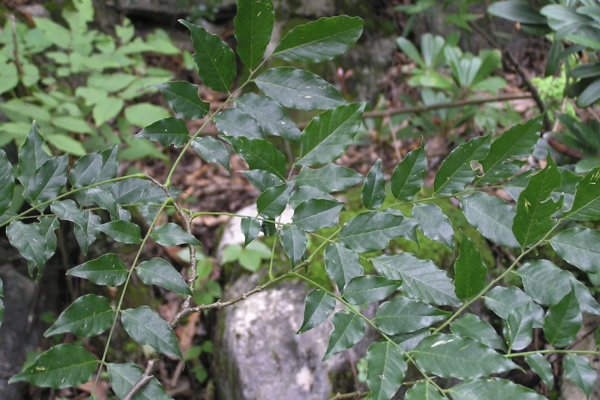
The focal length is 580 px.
The span of the green leaflet located at (458, 357) along its longest direction is 2.6 inches.
From the image, the width of the green leaflet located at (458, 357) is estimated at 1.0 inches.
